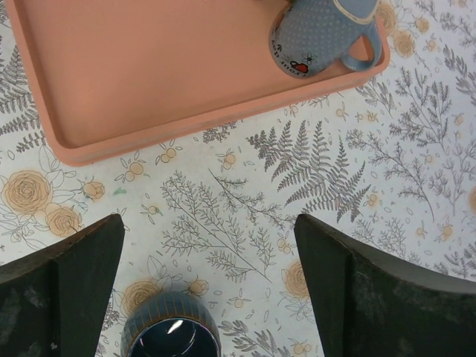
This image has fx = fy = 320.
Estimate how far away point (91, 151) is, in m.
0.264
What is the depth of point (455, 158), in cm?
40.0
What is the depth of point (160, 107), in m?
0.299
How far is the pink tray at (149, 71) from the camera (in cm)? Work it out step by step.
True size ≈ 33.7 cm
Opposite edges: (30, 82), (364, 82)
Apparent size = 364 − 30 = 334 px
Depth = focal length × true size / apparent size = 320 × 33.7 / 334 = 32.3 cm
